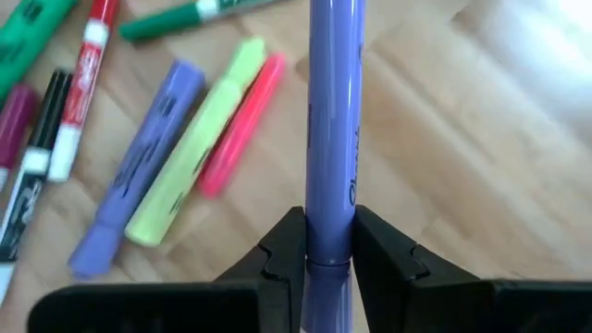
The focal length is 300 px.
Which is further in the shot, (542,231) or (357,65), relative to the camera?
(542,231)

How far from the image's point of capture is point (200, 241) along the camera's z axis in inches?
6.32

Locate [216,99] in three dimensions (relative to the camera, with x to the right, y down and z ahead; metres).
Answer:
(-0.044, -0.035, 0.156)

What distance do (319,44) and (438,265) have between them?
6.7 centimetres

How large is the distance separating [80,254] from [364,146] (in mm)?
155

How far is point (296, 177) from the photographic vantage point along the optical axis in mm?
166

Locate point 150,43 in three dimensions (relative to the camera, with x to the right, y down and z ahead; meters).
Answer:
(-0.089, -0.073, 0.176)

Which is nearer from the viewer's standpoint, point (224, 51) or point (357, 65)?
point (357, 65)

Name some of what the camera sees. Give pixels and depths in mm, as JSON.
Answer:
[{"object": "smooth purple marker", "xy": [330, 120], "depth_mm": 89}]

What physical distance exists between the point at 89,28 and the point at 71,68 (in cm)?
2.6

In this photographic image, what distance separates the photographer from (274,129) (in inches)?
6.69

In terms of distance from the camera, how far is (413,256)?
6.8 cm

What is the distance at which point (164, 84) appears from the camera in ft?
0.508

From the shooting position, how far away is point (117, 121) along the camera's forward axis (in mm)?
169

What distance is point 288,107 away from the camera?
172 millimetres

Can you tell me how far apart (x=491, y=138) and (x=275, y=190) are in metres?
0.128

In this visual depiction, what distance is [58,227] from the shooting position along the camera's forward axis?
0.160 meters
